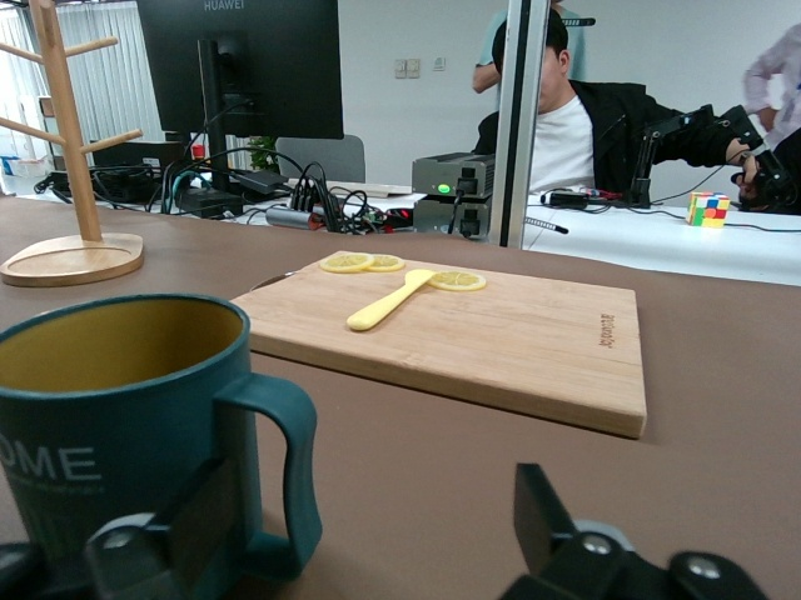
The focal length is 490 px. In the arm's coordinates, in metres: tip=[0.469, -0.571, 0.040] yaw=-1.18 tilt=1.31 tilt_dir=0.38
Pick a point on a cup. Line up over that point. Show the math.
Cup: at (119, 413)
Spot straight below the gripper: (374, 591)
Error right in the image ~ -0.067 m
Error up in the image ~ -0.021 m, ignoring height (the point only appears above the landing spot because of the viewpoint)
Image right, in the arm's axes = (cos(yaw), sin(yaw)) = (cos(-1.18), sin(-1.18)) = (0.381, -0.925)
Image up, in the arm's axes = (-sin(yaw), cos(yaw)) = (0.925, 0.381)
Move = error right * image right + error up * image up = -0.067 * (0.381, -0.925) + (-0.021) * (0.925, 0.381) = (-0.045, 0.054) m
New position = tip + move = (0.469, -0.571) + (-0.045, 0.054) = (0.424, -0.517) m
Length of the move = sqrt((-0.045)**2 + 0.054**2) = 0.070 m
Lined up already (within 0.02 m)? 0.070 >= 0.02, so no
